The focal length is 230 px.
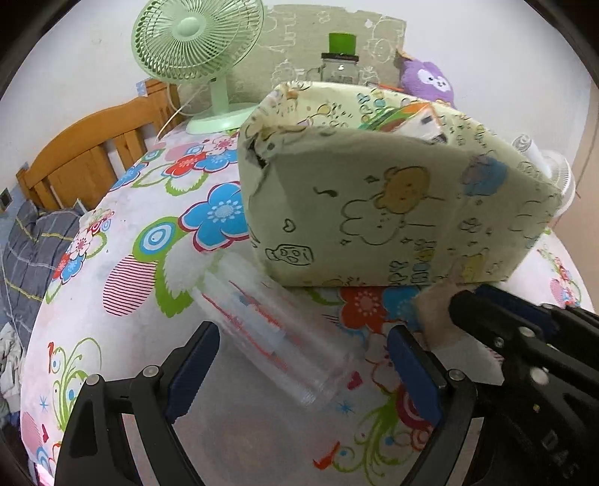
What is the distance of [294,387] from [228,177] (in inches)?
8.56

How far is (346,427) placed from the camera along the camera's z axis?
92 mm

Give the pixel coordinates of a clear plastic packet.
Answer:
(273, 332)

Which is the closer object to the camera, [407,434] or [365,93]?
[407,434]

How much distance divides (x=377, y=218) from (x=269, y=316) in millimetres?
82

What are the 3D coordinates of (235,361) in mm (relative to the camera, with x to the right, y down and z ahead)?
(-36, 55, 115)

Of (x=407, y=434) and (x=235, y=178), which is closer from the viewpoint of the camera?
(x=407, y=434)

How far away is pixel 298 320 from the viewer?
0.13 metres

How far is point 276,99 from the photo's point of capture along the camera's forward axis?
0.386ft

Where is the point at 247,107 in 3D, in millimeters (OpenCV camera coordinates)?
(-113, -317, 388)

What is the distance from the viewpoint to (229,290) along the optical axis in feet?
0.47

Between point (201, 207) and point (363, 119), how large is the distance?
0.572 feet

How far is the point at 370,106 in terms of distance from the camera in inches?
6.73

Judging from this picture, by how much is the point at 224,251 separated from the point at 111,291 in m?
0.10

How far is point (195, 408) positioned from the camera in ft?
0.31

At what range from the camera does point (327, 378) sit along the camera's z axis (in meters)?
0.11

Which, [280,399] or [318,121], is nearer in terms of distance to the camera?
[280,399]

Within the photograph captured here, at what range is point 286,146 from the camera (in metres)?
0.07

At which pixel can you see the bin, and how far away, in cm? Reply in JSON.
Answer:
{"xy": [393, 209], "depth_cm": 8.8}

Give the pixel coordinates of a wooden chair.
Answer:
[93,149]
